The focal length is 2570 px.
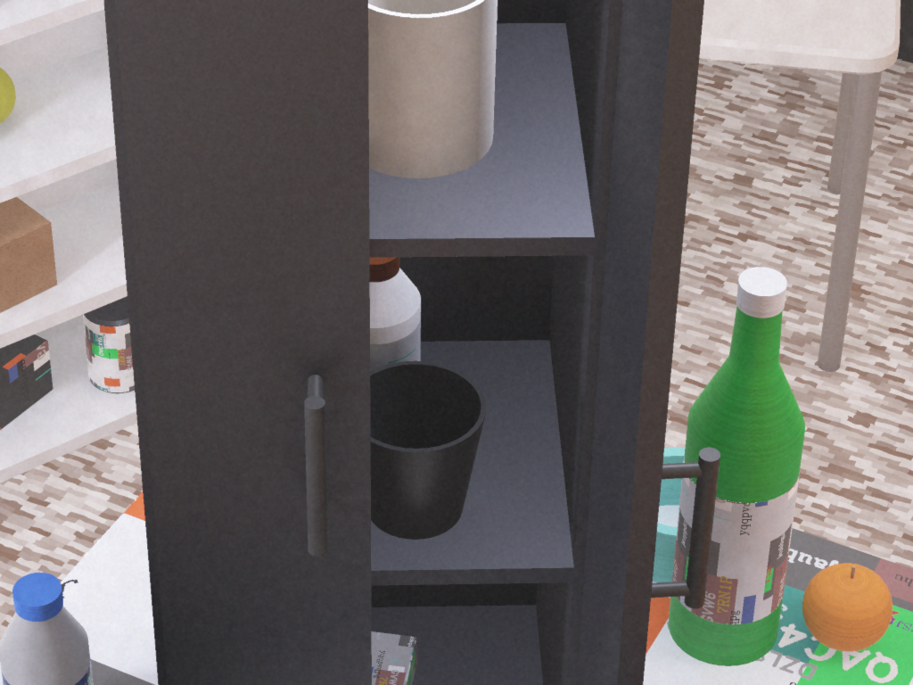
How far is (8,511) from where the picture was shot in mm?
2933

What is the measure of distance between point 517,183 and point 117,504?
1.66 metres

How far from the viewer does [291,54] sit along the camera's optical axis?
1.23 metres

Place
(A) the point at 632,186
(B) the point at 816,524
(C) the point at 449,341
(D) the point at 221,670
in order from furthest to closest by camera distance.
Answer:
(B) the point at 816,524 → (C) the point at 449,341 → (D) the point at 221,670 → (A) the point at 632,186

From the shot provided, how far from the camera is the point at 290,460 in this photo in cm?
139.3

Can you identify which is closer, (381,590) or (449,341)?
(449,341)

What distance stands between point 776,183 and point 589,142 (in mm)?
2153

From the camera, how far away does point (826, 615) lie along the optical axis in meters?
1.74

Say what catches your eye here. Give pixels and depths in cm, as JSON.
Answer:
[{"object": "bottle", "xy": [44, 638], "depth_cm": 158.1}]

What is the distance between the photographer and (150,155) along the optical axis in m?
1.26

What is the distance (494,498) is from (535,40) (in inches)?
10.60

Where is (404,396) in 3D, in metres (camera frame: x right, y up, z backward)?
(-0.030, -0.031, -1.501)

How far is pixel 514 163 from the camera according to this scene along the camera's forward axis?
54.17 inches

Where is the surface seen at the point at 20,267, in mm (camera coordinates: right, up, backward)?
(-486, 84, -2867)

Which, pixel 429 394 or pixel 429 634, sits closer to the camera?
pixel 429 394

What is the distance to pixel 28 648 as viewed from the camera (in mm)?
1583

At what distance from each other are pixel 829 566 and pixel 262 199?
0.64m

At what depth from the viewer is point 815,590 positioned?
1.75 m
